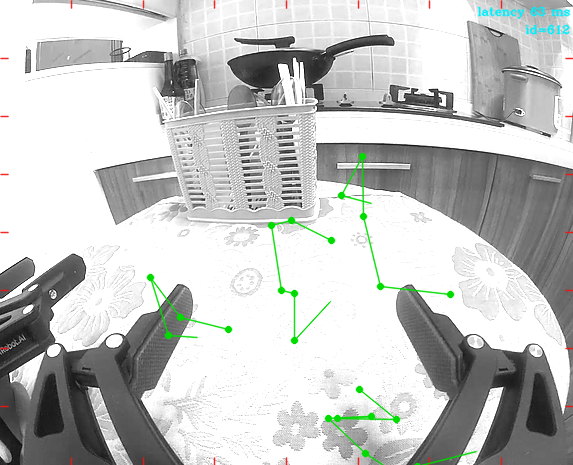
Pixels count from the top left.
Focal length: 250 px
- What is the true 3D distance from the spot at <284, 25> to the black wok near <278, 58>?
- 0.46 metres
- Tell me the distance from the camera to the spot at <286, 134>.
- 0.26 metres
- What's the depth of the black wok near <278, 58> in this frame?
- 0.51 metres
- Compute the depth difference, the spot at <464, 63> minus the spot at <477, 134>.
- 0.32 metres
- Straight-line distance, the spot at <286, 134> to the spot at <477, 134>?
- 0.40 metres
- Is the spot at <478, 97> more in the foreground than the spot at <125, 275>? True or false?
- false
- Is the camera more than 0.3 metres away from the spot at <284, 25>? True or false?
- true
